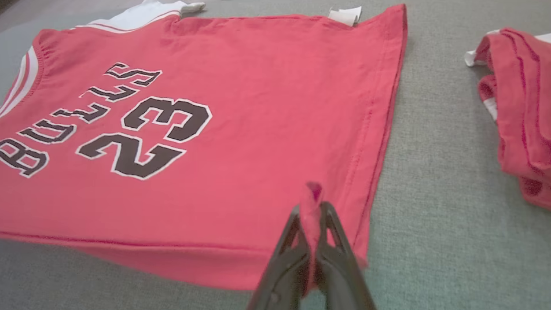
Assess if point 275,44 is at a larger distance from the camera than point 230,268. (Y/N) Y
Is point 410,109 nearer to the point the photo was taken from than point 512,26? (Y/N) Y
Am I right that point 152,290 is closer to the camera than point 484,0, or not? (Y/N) Y
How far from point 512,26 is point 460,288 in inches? About 10.5 inches, straight-line.
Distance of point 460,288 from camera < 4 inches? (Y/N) N
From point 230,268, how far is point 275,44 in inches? ~8.5 inches
